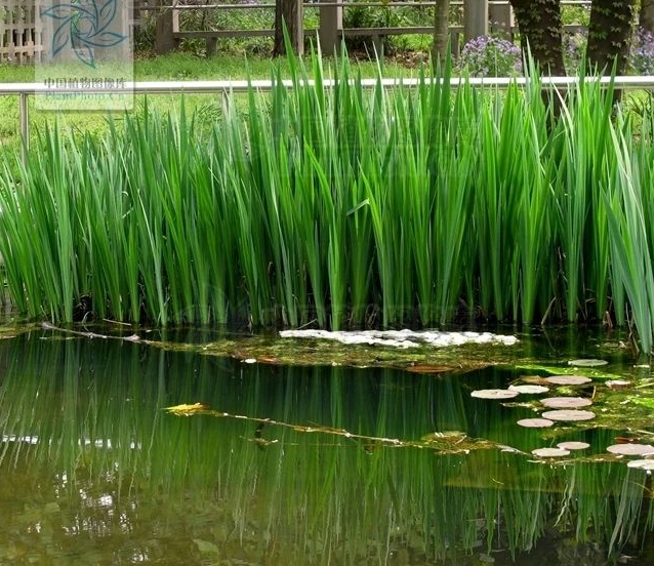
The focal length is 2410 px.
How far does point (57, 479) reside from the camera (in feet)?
19.0

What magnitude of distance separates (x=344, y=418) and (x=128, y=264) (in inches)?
103

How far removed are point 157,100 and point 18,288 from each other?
208 cm

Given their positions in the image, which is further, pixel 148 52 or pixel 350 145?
pixel 148 52

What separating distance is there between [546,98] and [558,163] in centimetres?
209

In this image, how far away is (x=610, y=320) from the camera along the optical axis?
8.85 meters

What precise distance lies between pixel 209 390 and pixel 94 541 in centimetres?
243

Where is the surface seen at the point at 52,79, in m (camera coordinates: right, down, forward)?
(-2.11, -1.56, 18.52)

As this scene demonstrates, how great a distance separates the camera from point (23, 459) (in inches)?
241

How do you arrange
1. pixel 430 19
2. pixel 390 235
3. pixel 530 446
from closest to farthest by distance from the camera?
pixel 530 446 < pixel 390 235 < pixel 430 19

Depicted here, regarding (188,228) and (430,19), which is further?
(430,19)

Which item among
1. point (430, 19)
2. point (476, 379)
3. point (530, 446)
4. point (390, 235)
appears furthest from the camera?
point (430, 19)

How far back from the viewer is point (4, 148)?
10.8 meters

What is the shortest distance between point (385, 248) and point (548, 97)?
1.60 m

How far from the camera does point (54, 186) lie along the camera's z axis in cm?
941

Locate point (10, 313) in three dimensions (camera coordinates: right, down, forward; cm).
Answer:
(-129, 12, 980)

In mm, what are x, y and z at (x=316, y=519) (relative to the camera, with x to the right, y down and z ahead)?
(-24, 519, 5287)

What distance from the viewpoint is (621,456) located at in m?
5.98

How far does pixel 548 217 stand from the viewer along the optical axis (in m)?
8.82

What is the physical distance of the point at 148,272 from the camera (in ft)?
30.2

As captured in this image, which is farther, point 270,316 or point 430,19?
point 430,19

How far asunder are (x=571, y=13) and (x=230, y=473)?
12529 mm

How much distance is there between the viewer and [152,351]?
8482 mm
